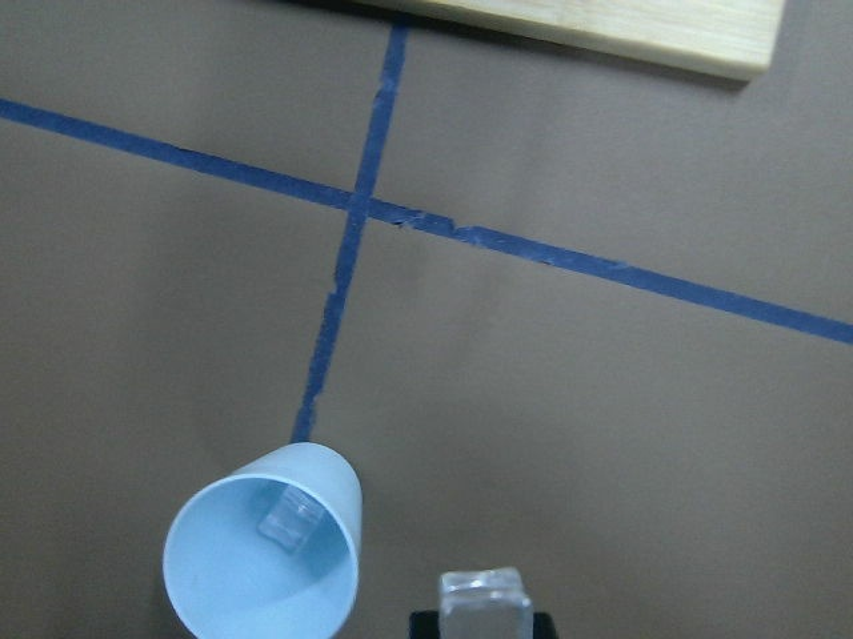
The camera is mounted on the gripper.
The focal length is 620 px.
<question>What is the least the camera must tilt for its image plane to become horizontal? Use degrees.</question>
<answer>5</answer>
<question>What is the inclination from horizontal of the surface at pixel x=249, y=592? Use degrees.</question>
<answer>83</answer>
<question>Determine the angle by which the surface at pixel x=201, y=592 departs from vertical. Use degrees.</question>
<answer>7</answer>
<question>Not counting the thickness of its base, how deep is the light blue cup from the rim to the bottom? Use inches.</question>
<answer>3.0</answer>
